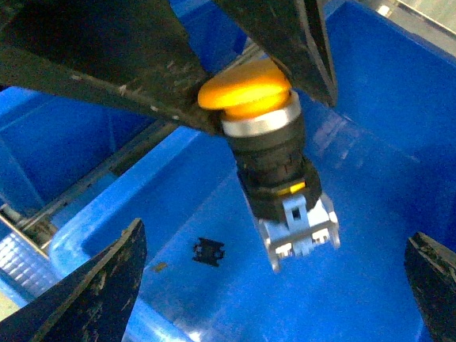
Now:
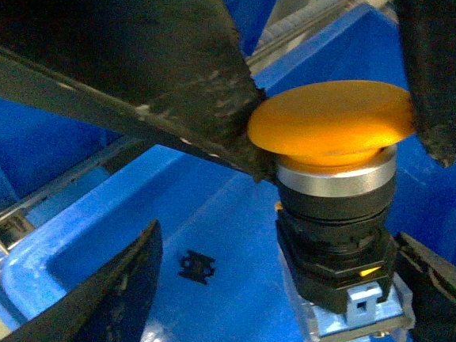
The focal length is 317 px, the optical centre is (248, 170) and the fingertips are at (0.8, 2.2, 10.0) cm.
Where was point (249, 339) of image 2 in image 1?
[262, 308]
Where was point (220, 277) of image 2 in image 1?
[229, 258]
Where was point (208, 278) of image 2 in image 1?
[219, 260]
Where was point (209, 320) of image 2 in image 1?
[222, 296]
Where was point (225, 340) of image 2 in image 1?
[242, 312]
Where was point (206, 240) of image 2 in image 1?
[214, 227]
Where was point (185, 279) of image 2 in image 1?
[199, 263]
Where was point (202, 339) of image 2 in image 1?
[218, 313]
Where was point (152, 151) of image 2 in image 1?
[156, 149]
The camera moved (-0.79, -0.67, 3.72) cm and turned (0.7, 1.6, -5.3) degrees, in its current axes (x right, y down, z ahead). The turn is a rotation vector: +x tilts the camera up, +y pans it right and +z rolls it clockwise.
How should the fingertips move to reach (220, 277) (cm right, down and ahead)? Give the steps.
Match in image 1: (229, 258)
Lens distortion: small
Corrected for the turn = (229, 258) rotated by (-0.7, -1.6, 5.3) degrees = (212, 260)
Parallax in y = 260 − 277 = -17 px
Pixels from centre = 260 − 170 = 90 px
Depth = (focal length × move down − pixels from centre × move ahead) / parallax = (317 × (-0.67) − 90 × 3.72) / (-17) = (-212.39 − 334.8) / (-17) = -547.19 / (-17) = 32.2 cm
Right of the camera = (x − centre x) × depth / focal length = (220 − 248) × 32.2 / 317 = -2.8 cm
Down from the camera = (y − centre y) × depth / focal length = (277 − 170) × 32.2 / 317 = 10.9 cm
Offset = (right, down, depth) − fingertips = (-2.8, 10.9, 32.2) − (0.8, 2.2, 10.0) = (-3.6, 8.7, 22.2) cm
Between the fingers? no
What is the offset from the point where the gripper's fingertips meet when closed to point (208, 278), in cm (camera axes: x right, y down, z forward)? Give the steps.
Match in image 1: (219, 260)
Lens distortion: small
Corrected for the turn = (219, 260) rotated by (-0.7, -1.6, 5.3) degrees = (202, 261)
Parallax in y = 261 − 278 = -17 px
Pixels from centre = 261 − 170 = 91 px
Depth = (focal length × move down − pixels from centre × move ahead) / parallax = (317 × (-0.67) − 91 × 3.72) / (-17) = (-212.39 − 338.52) / (-17) = -550.91 / (-17) = 32.4 cm
Right of the camera = (x − centre x) × depth / focal length = (208 − 248) × 32.4 / 317 = -4.1 cm
Down from the camera = (y − centre y) × depth / focal length = (278 − 170) × 32.4 / 317 = 11.0 cm
Offset = (right, down, depth) − fingertips = (-4.1, 11.0, 32.4) − (0.8, 2.2, 10.0) = (-4.9, 8.8, 22.4) cm
Between the fingers? no
